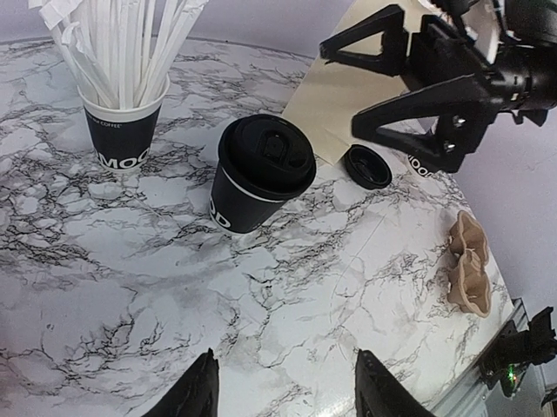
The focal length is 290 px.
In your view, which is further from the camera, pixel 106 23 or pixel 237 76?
pixel 237 76

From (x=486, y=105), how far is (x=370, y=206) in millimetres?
321

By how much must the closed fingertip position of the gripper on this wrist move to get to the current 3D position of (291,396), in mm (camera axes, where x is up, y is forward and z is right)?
(-131, 165, 7)

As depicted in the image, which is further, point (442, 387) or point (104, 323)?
point (442, 387)

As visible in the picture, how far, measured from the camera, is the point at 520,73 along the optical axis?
150mm

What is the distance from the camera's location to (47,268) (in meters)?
0.214

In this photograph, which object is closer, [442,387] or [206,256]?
[206,256]

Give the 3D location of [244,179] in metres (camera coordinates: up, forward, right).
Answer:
(0.027, 0.224, -0.031)

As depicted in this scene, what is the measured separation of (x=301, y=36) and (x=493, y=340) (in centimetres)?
76.3

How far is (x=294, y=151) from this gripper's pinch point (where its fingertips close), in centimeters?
18.8

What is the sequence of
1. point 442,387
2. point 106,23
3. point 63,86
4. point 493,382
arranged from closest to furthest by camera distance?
point 106,23 → point 63,86 → point 442,387 → point 493,382

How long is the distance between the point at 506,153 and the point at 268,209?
668 mm

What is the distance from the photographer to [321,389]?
0.274 meters

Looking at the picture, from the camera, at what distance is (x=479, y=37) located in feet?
0.541

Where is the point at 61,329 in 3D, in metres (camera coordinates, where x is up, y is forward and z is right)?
(-0.103, 0.197, -0.200)

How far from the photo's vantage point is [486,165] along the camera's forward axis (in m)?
0.631

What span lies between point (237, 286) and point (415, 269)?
0.930 ft

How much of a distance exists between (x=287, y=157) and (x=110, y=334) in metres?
0.223

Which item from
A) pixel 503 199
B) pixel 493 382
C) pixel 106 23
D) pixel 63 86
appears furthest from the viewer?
pixel 503 199

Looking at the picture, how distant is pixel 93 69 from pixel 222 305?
242 millimetres

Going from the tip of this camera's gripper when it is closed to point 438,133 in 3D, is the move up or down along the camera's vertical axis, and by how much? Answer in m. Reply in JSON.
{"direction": "up", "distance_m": 0.103}

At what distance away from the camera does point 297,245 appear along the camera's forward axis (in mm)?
351

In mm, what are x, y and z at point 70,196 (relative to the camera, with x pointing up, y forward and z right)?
(19, 256, -228)

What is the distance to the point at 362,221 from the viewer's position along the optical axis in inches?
16.49

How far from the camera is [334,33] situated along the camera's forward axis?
304 mm

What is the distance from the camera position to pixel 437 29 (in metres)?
0.174

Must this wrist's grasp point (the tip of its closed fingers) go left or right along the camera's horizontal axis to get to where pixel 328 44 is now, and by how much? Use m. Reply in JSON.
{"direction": "right", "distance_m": 0.034}
